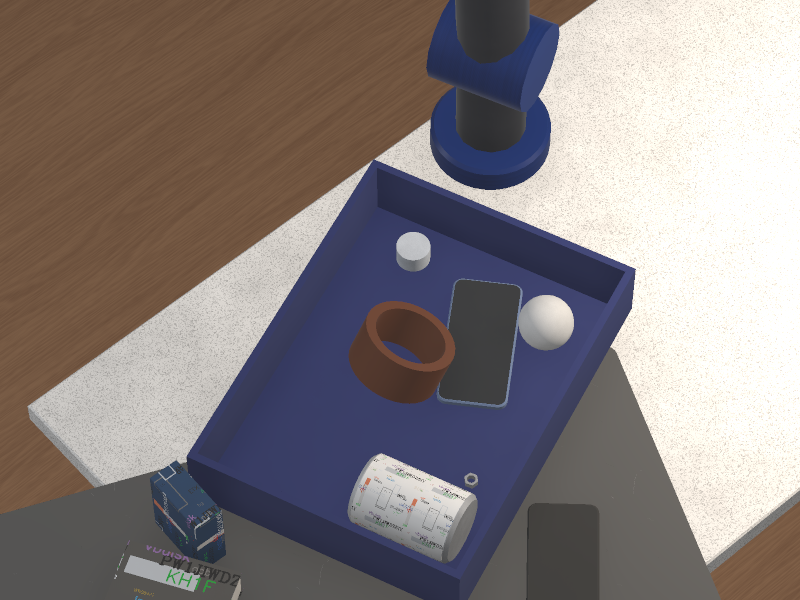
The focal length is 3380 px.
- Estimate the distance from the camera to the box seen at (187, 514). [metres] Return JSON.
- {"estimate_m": 3.26}
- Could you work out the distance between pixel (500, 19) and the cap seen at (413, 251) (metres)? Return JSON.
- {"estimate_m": 0.29}
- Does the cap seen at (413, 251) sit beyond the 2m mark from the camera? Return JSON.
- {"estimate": true}
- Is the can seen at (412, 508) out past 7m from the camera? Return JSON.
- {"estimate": false}
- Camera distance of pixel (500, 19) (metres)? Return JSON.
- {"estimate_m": 3.36}
